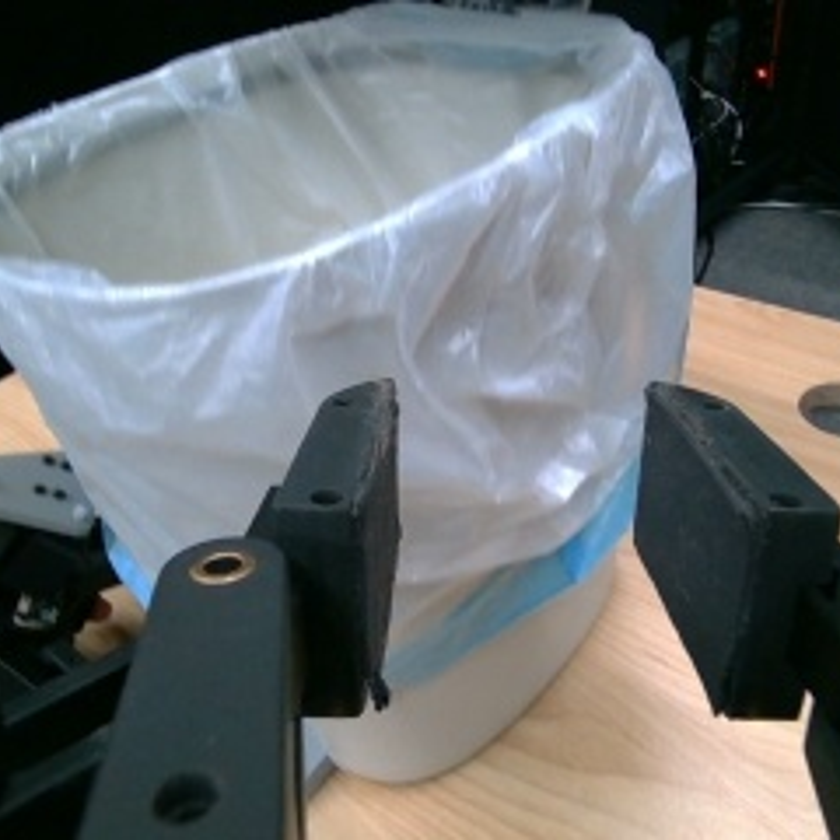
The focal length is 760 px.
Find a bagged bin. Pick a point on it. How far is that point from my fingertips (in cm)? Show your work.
Where the fingertips would meet: pixel (516, 478), depth ~ 11.2 cm
Bagged bin: pixel (330, 316), depth ~ 15.5 cm
Ahead = object depth - fingertip depth = 15.5 - 11.2 = 4.3 cm
Right of the fingertips ~ -3.4 cm
Down from the fingertips ~ -3.0 cm
Total distance = sqrt(ahead**2 + right**2 + down**2) = sqrt(4.3**2 + (-3.4)**2 + (-3.0)**2) = 6.2 cm
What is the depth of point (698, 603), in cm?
8.9
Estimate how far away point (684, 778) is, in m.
0.295
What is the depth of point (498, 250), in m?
0.174
